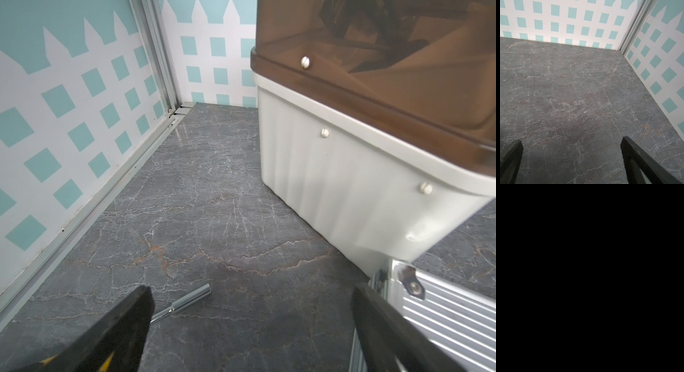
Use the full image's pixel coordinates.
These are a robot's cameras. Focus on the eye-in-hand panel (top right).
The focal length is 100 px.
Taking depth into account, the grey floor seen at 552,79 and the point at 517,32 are 0.28 m apart.
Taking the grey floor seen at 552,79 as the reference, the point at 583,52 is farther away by 0.12 m.
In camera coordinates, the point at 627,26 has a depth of 0.44 m.
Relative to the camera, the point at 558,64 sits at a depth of 0.29 m.
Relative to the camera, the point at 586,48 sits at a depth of 0.40 m.
